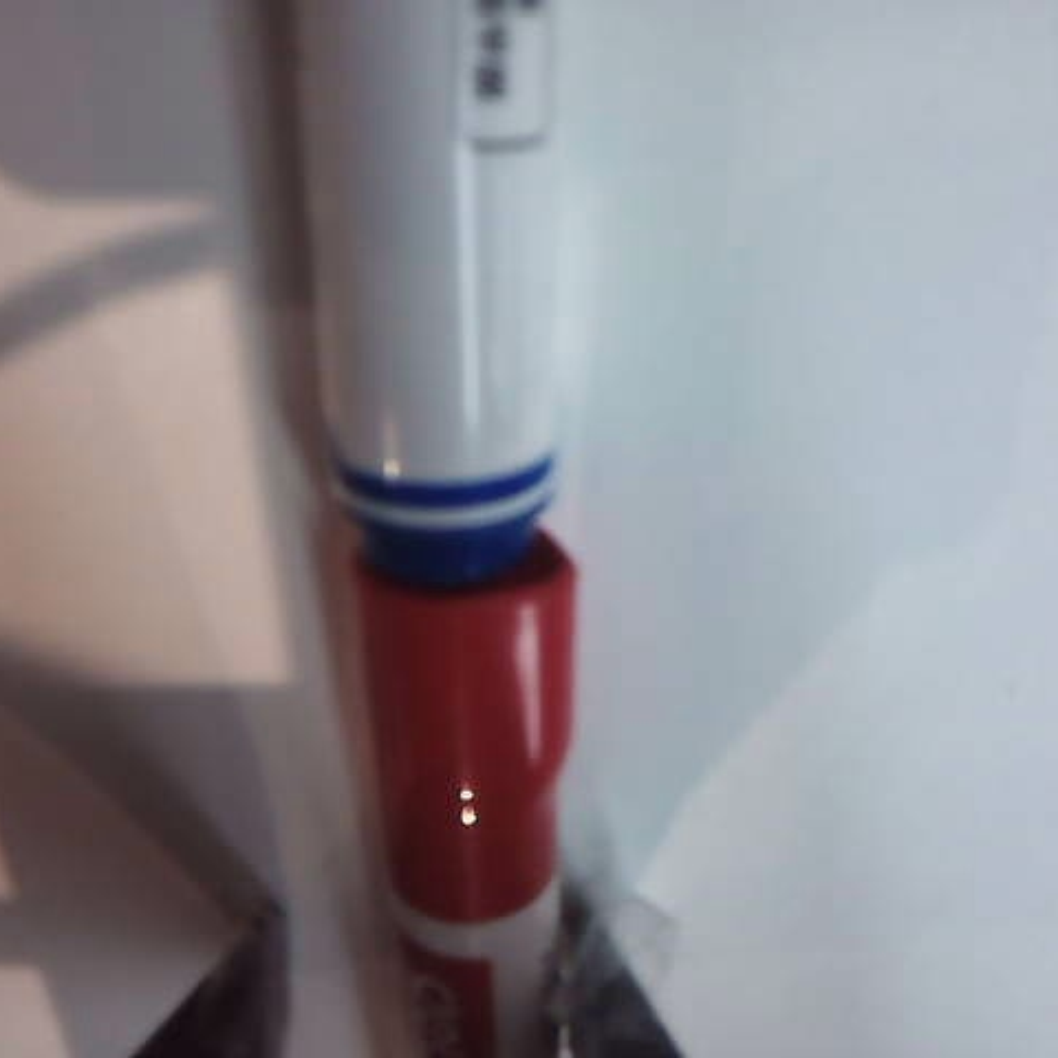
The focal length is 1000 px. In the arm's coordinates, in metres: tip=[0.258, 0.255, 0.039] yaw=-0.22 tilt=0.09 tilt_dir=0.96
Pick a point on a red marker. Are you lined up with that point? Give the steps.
Red marker: at (466, 752)
Where the gripper would land: (434, 916)
Offset right in the picture ~ 0.004 m
Offset up in the picture ~ 0.028 m
Picture right, in the arm's axes = (cos(yaw), sin(yaw)) = (cos(-0.22), sin(-0.22)) = (0.976, -0.218)
Picture up, in the arm's axes = (-sin(yaw), cos(yaw)) = (0.218, 0.976)
Move = offset right * picture right + offset up * picture up = 0.004 * (0.976, -0.218) + 0.028 * (0.218, 0.976) = (0.010, 0.026) m
Target = tip + move = (0.258, 0.255) + (0.010, 0.026) = (0.268, 0.281) m
Length of the move = sqrt(0.010**2 + 0.026**2) = 0.028 m
Lined up (within 0.02 m)? 0.028 >= 0.02, so no
